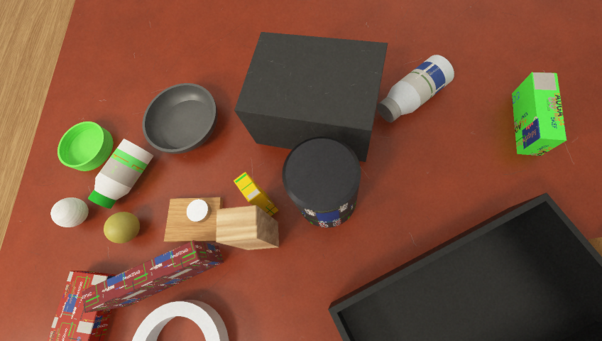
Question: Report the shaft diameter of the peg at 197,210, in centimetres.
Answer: 2.8 centimeters.

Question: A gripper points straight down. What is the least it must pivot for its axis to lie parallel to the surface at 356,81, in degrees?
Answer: 90°.

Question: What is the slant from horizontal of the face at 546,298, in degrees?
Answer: 0°.

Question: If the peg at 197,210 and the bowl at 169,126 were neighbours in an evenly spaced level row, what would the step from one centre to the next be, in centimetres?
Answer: 14.0 centimeters.

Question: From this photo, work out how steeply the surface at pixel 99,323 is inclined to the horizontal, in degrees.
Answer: 90°.

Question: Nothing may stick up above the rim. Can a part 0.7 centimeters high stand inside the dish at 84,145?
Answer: Yes.

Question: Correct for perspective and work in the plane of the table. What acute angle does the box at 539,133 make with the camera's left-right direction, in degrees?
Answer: 82°.

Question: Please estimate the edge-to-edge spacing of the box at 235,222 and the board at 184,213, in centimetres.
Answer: 3.7 centimeters.

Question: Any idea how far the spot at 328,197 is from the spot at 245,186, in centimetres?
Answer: 8.9 centimeters.

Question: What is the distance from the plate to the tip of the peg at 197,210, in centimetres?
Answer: 1.1 centimeters.

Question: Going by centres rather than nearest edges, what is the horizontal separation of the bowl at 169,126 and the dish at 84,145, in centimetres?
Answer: 15.7 centimeters.

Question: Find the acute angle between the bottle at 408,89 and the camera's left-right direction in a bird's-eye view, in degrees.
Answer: 38°.

